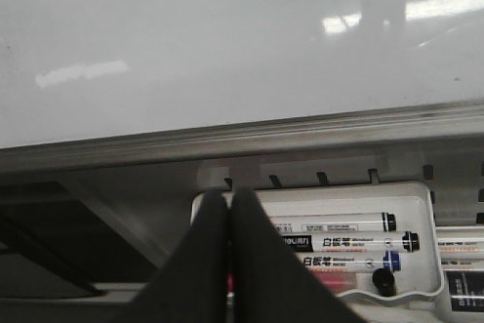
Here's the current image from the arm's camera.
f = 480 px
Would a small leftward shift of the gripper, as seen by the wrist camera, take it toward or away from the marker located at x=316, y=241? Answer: away from
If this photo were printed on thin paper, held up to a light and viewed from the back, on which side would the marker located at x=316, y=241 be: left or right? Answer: left
